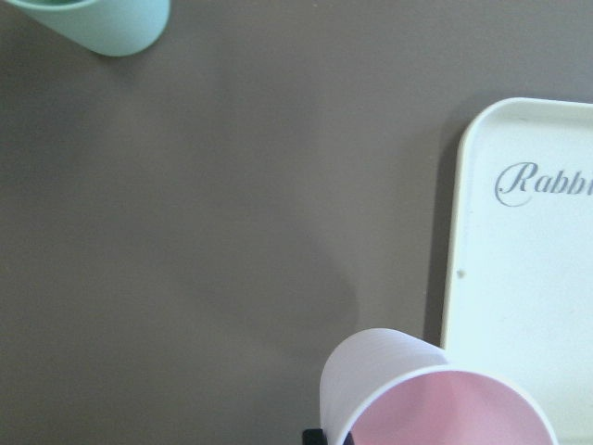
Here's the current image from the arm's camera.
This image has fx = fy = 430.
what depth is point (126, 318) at 244 mm.
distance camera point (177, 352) 247 mm.
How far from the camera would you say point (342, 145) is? 252 mm.
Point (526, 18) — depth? 259 mm.
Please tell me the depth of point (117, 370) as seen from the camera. 244 mm.
